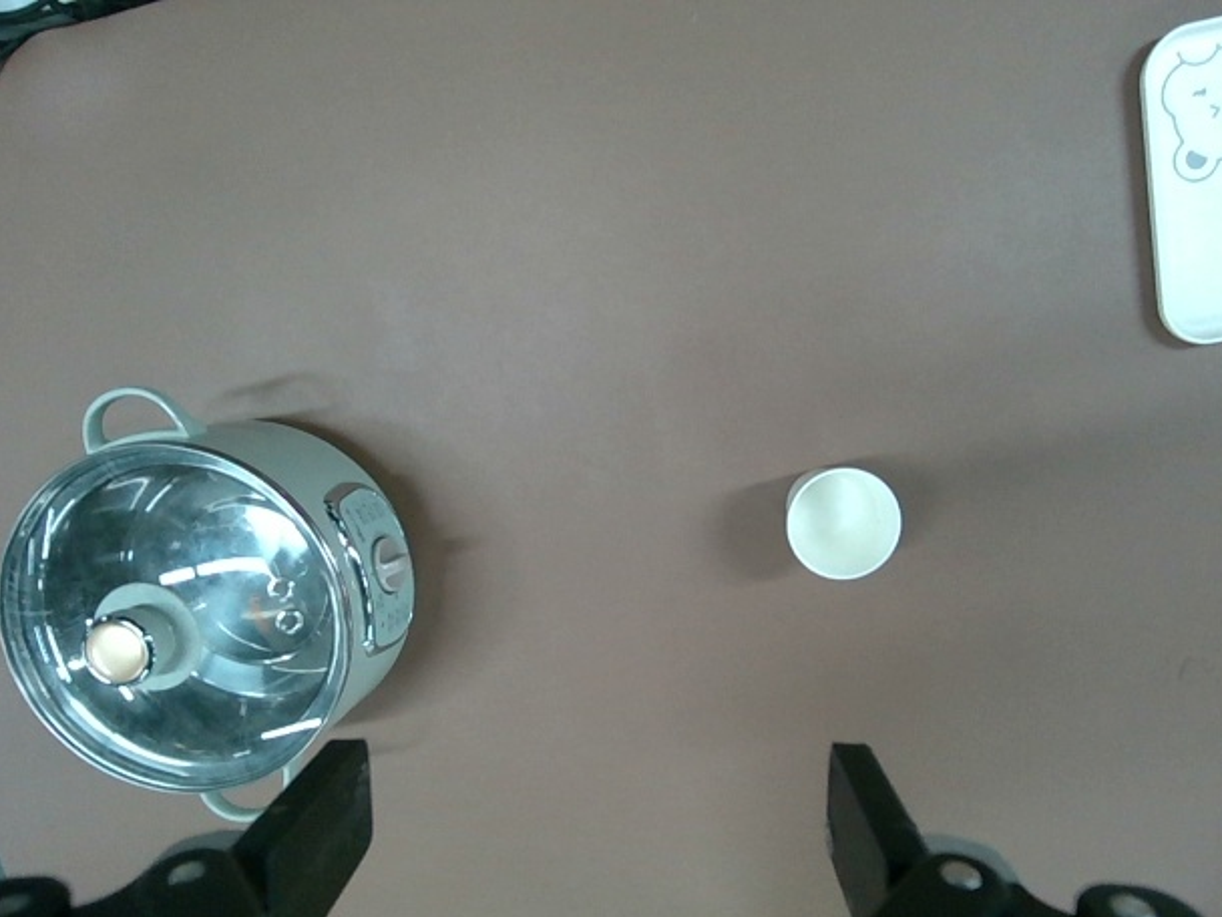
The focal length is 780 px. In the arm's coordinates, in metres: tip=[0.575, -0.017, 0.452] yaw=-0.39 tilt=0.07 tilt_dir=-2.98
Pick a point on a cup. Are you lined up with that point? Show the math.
Cup: at (839, 511)
Spot straight below the gripper: (667, 498)
Gap right in the picture ≈ 0.121 m
Gap up in the picture ≈ -0.001 m
Picture right, in the arm's axes = (cos(yaw), sin(yaw)) = (cos(-0.39), sin(-0.39)) = (0.925, -0.380)
Picture up, in the arm's axes = (-sin(yaw), cos(yaw)) = (0.380, 0.925)
Move = gap right · picture right + gap up · picture up = 0.121 · (0.925, -0.380) + (-0.001) · (0.380, 0.925) = (0.112, -0.047) m
New position = tip + move = (0.575, -0.017) + (0.112, -0.047) = (0.687, -0.064) m
Distance to move = √(0.112² + (-0.047)²) = 0.121 m
Lined up (within 0.02 m)? 0.121 ≥ 0.02, so no
